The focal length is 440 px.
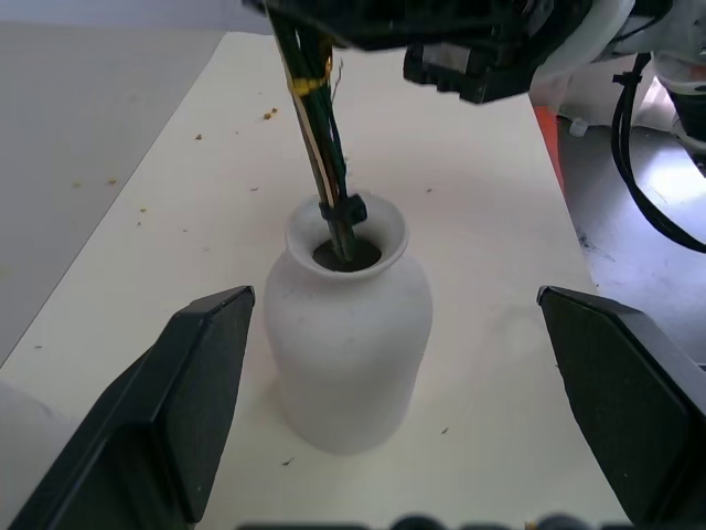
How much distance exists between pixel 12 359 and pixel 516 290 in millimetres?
336

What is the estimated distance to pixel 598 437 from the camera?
0.080 meters

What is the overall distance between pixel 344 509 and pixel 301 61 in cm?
21.1

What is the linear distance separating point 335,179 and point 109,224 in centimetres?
28.6

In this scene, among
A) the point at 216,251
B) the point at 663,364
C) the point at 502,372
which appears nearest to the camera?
the point at 663,364

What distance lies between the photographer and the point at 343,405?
7.64 inches

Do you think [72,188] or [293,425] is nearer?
[293,425]

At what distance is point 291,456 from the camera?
9.36 inches

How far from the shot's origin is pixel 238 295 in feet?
0.318

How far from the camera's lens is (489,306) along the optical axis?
0.299m

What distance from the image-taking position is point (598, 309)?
8.2 cm

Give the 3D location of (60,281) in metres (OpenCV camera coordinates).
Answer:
(-0.213, 0.008, 0.313)

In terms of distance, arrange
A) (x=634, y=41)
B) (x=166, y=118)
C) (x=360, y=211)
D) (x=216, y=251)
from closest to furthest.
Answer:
(x=360, y=211) → (x=634, y=41) → (x=216, y=251) → (x=166, y=118)

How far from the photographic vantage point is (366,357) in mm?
172

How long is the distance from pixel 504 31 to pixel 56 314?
31.5 cm

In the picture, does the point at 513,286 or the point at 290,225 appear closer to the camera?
the point at 290,225

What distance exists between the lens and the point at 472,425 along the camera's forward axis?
24.7 centimetres

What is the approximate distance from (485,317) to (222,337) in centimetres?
24.0

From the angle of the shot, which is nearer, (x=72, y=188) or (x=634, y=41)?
(x=634, y=41)

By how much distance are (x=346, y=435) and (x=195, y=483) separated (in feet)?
0.523

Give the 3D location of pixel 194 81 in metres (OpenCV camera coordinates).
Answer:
(-0.189, -0.225, 0.514)

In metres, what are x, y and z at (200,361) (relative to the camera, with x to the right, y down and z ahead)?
(-0.025, 0.015, 0.071)

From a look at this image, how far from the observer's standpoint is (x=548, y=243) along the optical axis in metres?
0.339
